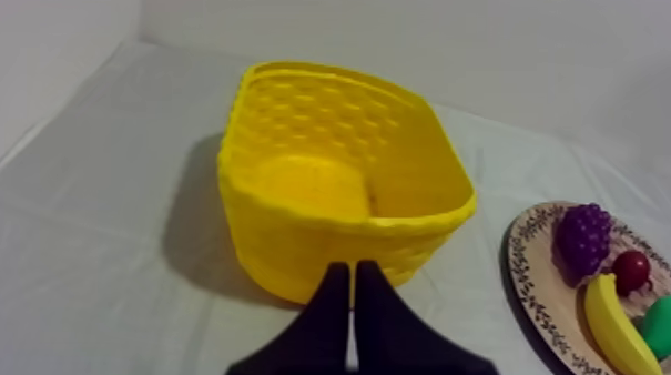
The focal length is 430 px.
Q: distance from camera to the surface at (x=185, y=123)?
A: 502 millimetres
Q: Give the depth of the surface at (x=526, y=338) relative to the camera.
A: 353 millimetres
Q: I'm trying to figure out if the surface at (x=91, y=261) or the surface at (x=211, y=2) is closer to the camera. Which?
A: The surface at (x=91, y=261)
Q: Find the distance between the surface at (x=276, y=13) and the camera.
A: 638 millimetres
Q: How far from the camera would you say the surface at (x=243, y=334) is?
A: 302 millimetres
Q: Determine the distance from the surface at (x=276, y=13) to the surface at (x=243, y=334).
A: 511 millimetres
